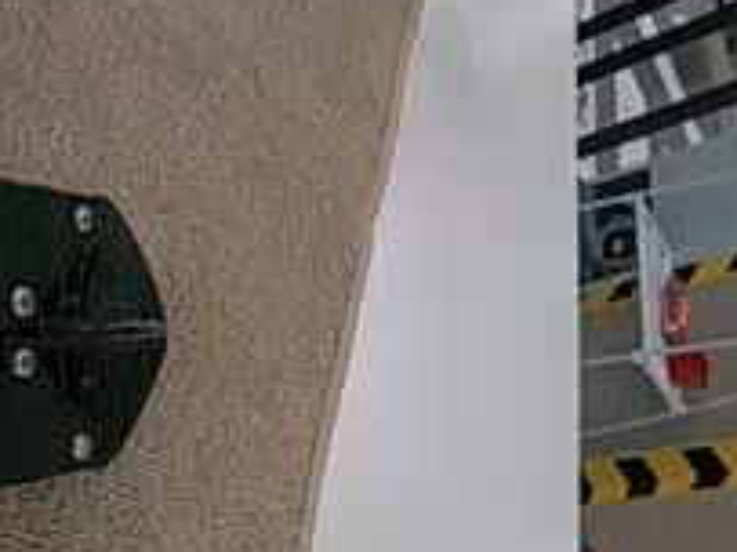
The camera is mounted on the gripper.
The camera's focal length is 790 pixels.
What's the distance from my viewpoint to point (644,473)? ~2093 millimetres
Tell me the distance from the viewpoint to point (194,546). ~220 millimetres
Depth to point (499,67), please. ~508 millimetres
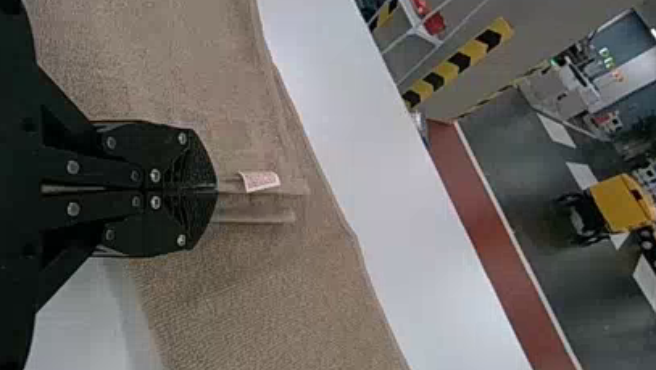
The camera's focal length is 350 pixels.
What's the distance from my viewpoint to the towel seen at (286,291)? ~264 millimetres
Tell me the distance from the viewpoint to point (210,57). ~308 millimetres
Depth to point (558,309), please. ~2769 millimetres
